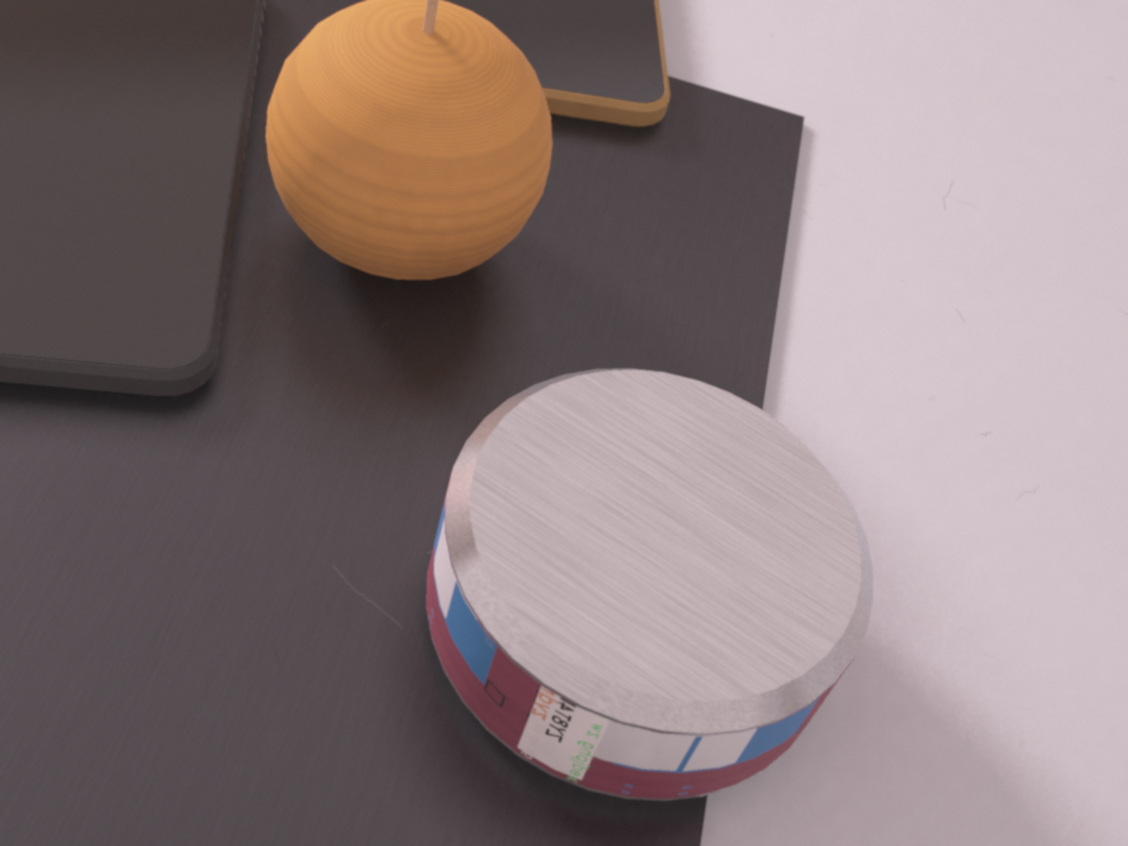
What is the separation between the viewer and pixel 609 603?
10.01 inches

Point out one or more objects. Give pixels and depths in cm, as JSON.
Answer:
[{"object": "can", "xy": [645, 583], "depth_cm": 25.9}]

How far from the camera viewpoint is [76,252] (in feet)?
1.044

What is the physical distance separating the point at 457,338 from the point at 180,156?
0.082m

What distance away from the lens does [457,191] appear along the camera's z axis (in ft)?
1.005

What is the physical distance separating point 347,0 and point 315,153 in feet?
0.421

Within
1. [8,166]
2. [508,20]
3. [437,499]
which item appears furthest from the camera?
[508,20]

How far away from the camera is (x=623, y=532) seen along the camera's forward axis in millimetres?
265

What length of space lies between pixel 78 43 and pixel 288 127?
0.091 m

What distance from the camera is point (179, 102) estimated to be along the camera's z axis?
14.09 inches

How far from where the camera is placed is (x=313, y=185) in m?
0.309

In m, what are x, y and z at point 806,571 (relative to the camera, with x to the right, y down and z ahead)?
(0.046, 0.028, 0.268)

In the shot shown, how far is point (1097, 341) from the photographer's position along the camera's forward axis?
0.390 m

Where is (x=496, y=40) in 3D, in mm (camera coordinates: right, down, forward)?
(-15, -86, 318)

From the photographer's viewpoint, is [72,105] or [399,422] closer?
[399,422]

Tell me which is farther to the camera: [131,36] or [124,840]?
[131,36]

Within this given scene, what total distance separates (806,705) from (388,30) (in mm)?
168

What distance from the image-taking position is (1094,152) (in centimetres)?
45.0
